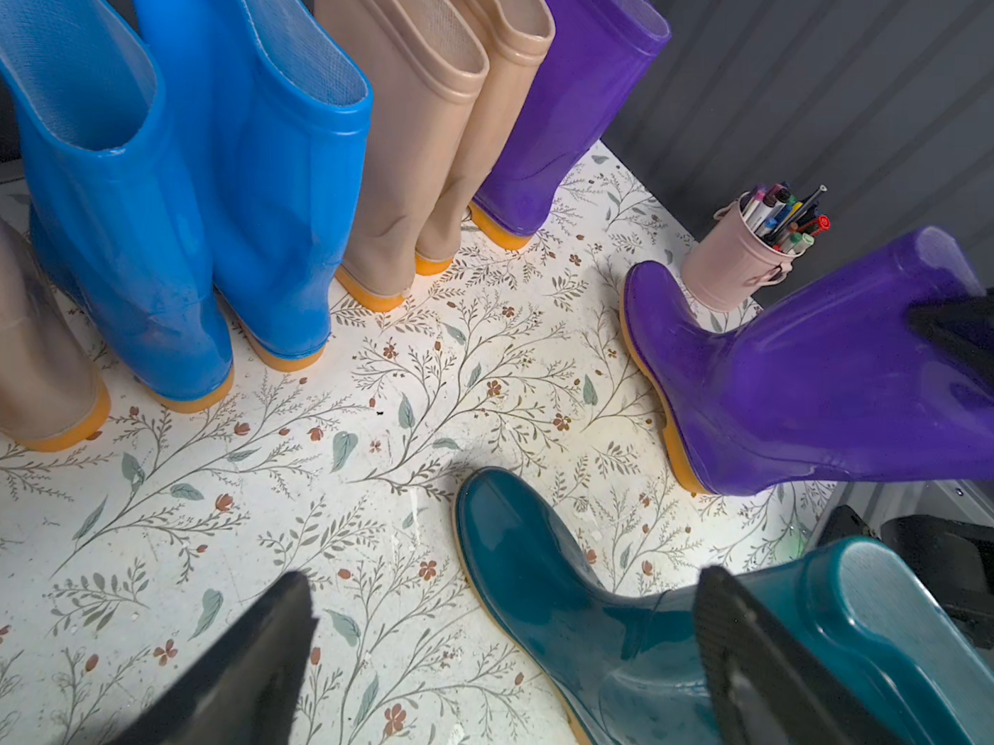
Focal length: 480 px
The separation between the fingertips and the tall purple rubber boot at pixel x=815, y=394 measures 37.2 centimeters.
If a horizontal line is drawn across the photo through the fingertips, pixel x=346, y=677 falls below it.
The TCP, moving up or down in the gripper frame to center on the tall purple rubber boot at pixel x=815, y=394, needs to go 12.9 centimeters down.
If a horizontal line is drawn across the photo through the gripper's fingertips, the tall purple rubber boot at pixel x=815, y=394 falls above it.
